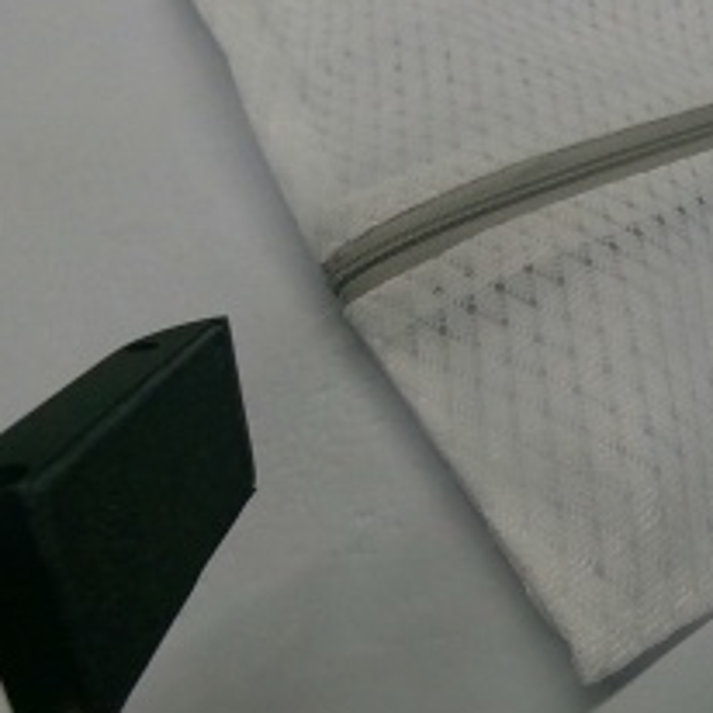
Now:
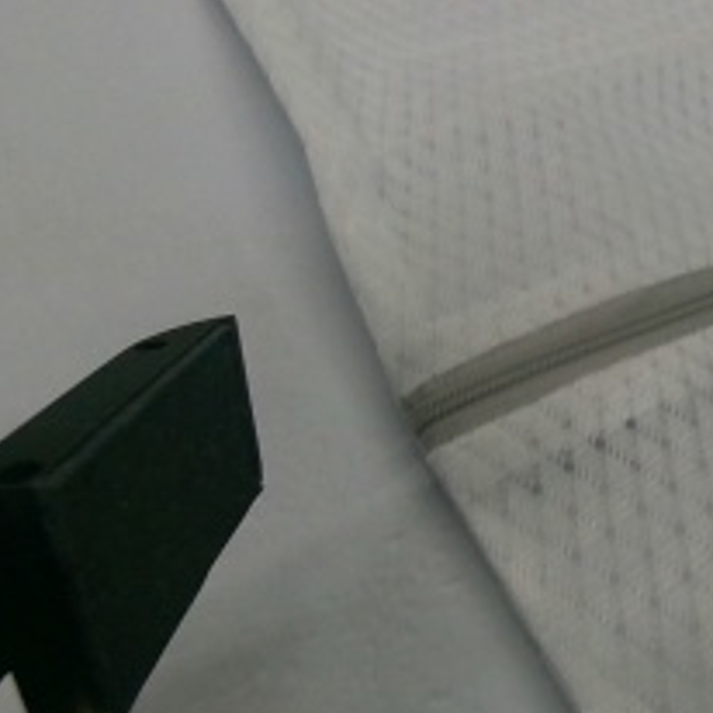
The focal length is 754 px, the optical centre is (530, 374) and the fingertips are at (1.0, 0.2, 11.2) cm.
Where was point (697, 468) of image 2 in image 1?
[589, 300]
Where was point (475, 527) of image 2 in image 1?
[388, 366]
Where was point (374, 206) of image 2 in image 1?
[295, 109]
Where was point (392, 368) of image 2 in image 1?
[312, 240]
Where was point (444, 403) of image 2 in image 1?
[356, 262]
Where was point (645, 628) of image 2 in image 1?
[538, 434]
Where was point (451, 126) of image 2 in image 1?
[367, 35]
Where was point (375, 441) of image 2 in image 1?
[305, 311]
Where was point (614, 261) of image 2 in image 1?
[514, 134]
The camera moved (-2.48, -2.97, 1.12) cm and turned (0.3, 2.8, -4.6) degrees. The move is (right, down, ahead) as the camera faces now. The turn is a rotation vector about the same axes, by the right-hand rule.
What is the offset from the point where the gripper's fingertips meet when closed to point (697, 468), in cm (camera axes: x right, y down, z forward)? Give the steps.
In image 1: (589, 300)
Lens distortion: small
Corrected for the turn = (589, 300) rotated by (-0.3, -2.8, 4.6) degrees = (558, 308)
Parallax in y = 308 - 468 = -160 px
Pixels from centre = 308 - 374 = -66 px
Depth = (focal length * move down - pixels from centre * move ahead) / parallax = (754 * (-2.97) - (-66) * 1.12) / (-160) = (-2239.38 - (-73.92)) / (-160) = -2165.46 / (-160) = 13.5 cm
Right of the camera = (x - centre x) * depth / focal length = (697 - 530) * 13.5 / 754 = 3.0 cm
Down from the camera = (y - centre y) * depth / focal length = (468 - 374) * 13.5 / 754 = 1.7 cm
From the fingertips = (right, down, depth) - fingertips = (3.0, 1.7, 13.5) - (1.0, 0.2, 11.2) = (2.0, 1.5, 2.3) cm
Would closing now pinch that exact spot? no
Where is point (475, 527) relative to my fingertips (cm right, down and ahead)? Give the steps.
In image 1: (388, 366)
Lens distortion: small
Corrected for the turn = (388, 366) rotated by (-0.3, -2.8, 4.6) degrees = (350, 357)
Parallax in y = 357 - 527 = -170 px
Pixels from centre = 357 - 374 = -17 px
Depth = (focal length * move down - pixels from centre * move ahead) / parallax = (754 * (-2.97) - (-17) * 1.12) / (-170) = (-2239.38 - (-19.04)) / (-170) = -2220.34 / (-170) = 13.1 cm
Right of the camera = (x - centre x) * depth / focal length = (475 - 530) * 13.1 / 754 = -1.0 cm
Down from the camera = (y - centre y) * depth / focal length = (527 - 374) * 13.1 / 754 = 2.7 cm
From the fingertips = (right, down, depth) - fingertips = (-1.0, 2.7, 13.1) - (1.0, 0.2, 11.2) = (-2.0, 2.5, 1.9) cm
Would closing now pinch that exact spot? no
